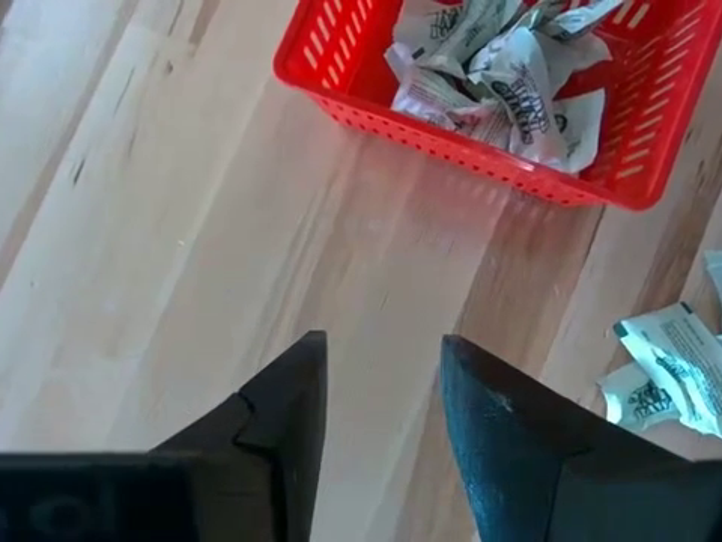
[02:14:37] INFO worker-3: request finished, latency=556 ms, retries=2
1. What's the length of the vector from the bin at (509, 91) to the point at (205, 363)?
19.6 centimetres
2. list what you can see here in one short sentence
there's a plastic basket with small printed packets in it, a few more packets on the right, a wooden surface, and two dark gripper fingers.
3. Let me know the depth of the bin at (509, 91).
22.8 centimetres
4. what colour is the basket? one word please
red
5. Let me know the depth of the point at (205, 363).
24.0 centimetres
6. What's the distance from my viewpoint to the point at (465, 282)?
23.6 centimetres
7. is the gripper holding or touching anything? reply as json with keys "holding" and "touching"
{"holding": null, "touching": null}
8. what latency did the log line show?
556 ms
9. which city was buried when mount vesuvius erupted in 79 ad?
pompeii was buried, along with nearby towns like herculaneum.
